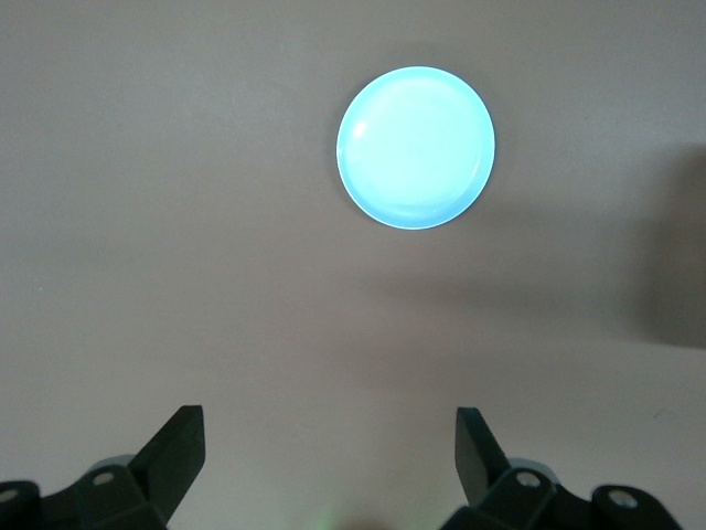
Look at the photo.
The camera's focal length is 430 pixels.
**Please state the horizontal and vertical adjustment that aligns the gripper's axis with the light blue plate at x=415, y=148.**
right 8.1 cm / up 17.7 cm

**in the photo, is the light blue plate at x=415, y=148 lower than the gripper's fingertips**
no

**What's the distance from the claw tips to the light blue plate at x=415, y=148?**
~41.8 cm

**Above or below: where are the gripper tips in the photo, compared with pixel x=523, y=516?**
above

